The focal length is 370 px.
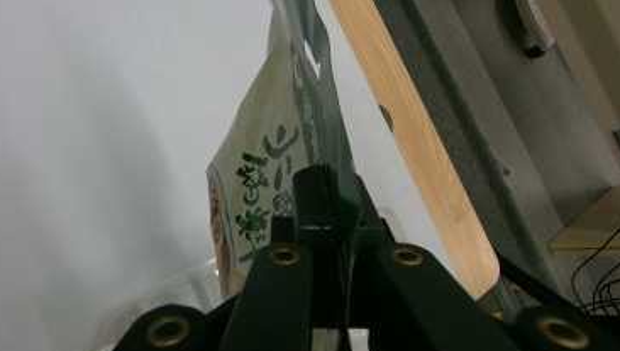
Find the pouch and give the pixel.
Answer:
[273,190]

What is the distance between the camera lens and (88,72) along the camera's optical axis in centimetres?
30.2

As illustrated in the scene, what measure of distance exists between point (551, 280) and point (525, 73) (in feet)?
2.803

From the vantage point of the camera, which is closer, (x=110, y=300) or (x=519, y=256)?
(x=110, y=300)

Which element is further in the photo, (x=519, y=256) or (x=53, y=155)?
(x=519, y=256)

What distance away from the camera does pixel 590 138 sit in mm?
1712

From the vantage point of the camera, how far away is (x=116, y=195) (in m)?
0.290

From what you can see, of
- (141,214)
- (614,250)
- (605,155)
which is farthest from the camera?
(605,155)

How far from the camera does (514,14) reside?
1.675 m

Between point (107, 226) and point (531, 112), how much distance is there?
5.598 ft

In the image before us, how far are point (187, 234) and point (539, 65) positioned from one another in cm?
184.5

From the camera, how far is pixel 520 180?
1454 mm

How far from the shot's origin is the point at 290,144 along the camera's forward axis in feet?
0.412

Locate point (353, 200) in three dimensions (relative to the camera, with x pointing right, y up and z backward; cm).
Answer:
(1.0, -0.6, -8.4)

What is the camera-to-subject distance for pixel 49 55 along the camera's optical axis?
0.953 ft

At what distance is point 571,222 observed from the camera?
151.6 cm

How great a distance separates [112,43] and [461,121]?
1.301 meters

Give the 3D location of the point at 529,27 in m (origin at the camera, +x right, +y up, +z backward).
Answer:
(0.931, 0.628, -1.597)
